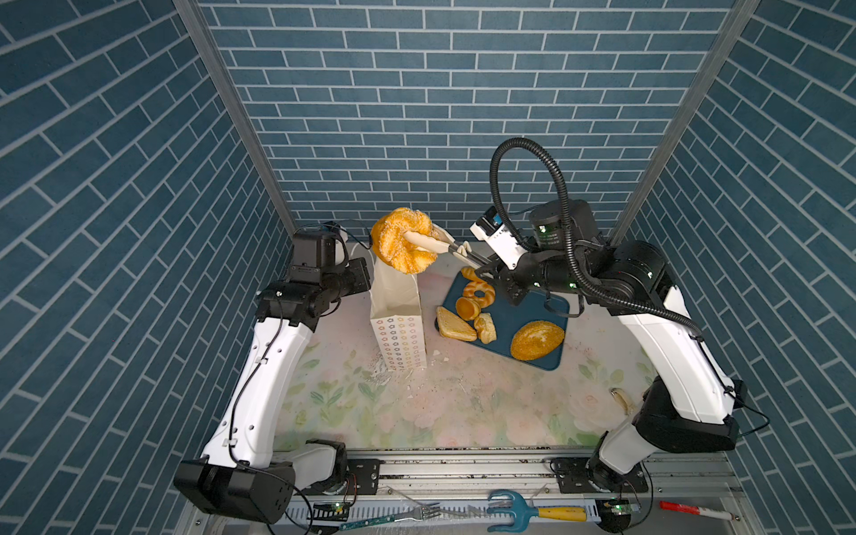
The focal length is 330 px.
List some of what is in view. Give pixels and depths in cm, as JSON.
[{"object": "triangular toast slice", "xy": [450, 326], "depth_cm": 94.8}, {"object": "small wooden piece", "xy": [617, 393], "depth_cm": 86.1}, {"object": "large sesame bread loaf", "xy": [533, 340], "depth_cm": 92.0}]
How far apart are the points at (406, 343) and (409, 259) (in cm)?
27.7
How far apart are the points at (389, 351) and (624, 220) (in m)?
0.945
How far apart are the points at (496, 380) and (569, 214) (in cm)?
64.8
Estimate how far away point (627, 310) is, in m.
0.381
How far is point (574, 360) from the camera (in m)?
0.948
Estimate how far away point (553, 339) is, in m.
0.929
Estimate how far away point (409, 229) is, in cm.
61.1
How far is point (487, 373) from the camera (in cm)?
91.9
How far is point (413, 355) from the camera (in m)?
0.847
